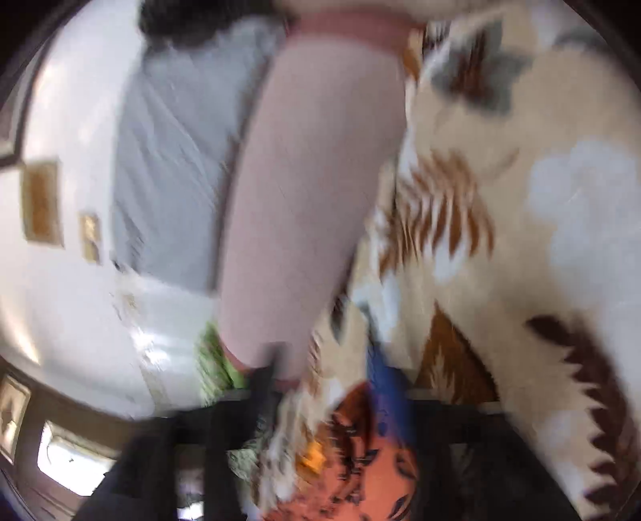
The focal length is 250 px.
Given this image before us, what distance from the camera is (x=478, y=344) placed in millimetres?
127

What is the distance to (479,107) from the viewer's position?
12.5cm

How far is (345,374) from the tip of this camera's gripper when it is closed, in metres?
0.177

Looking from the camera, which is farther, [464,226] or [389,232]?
[389,232]

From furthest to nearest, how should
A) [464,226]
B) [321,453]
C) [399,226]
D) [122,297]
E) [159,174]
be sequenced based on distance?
[122,297] > [159,174] > [321,453] > [399,226] > [464,226]

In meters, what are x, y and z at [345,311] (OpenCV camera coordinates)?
(0.028, 0.043, 0.318)

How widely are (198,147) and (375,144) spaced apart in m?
0.300

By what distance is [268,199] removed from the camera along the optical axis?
0.319 m

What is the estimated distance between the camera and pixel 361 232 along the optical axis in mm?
321

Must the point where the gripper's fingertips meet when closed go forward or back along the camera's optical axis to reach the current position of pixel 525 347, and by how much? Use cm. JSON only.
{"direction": "back", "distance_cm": 3.5}

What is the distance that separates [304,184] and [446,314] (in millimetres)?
229

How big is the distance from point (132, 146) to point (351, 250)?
492mm

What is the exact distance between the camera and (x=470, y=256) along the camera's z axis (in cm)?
14.1

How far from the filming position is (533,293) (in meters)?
0.095

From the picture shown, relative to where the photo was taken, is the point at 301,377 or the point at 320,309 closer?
the point at 320,309

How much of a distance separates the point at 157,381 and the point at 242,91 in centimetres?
110.6

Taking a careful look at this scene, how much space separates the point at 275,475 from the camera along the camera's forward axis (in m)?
0.453

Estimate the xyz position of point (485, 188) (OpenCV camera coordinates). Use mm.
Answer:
(105, -59, 127)

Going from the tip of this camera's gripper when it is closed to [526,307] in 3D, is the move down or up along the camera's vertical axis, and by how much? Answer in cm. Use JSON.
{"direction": "up", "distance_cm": 2.1}

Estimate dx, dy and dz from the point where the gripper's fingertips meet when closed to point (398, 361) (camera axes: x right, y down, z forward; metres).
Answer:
(0.062, 0.033, 0.064)

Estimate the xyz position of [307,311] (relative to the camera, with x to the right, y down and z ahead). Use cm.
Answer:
(-2.5, 5.1, 38.4)

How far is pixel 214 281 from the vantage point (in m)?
0.494

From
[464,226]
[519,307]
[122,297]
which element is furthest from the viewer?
[122,297]

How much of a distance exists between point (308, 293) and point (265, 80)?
1.171ft

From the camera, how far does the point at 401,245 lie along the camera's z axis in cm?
21.1

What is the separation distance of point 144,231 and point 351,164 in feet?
1.491

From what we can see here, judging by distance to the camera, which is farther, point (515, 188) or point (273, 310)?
point (273, 310)
